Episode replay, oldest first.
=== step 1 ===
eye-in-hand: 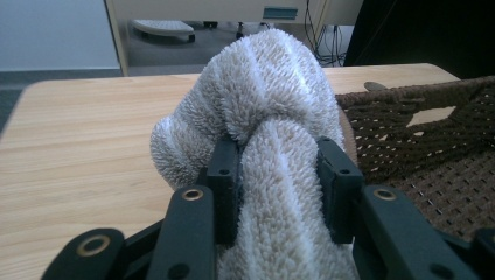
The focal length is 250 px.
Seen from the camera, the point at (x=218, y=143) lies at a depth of 0.097 metres.
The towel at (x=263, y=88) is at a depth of 0.091 metres.
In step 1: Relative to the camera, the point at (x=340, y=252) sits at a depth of 0.079 metres.
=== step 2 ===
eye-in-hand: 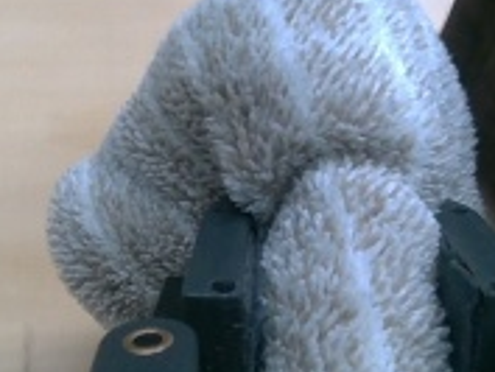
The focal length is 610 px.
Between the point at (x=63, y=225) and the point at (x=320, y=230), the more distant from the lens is the point at (x=63, y=225).
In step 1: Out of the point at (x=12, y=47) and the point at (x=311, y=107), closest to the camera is the point at (x=311, y=107).
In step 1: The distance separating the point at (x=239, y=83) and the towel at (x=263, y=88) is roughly 0.009 metres.
